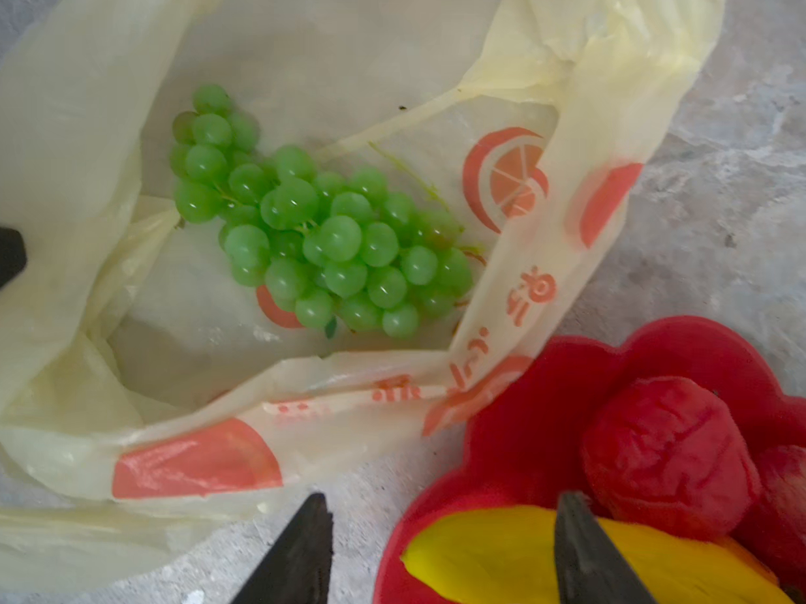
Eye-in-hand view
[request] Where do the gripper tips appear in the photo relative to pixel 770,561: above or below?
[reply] above
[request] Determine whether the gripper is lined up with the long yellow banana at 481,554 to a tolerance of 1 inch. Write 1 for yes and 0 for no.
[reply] 0
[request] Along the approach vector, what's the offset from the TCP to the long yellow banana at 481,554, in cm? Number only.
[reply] 3.4
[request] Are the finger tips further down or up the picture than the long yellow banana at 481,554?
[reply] up
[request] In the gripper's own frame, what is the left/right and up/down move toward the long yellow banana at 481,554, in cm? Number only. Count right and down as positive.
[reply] [1.3, 6.9]
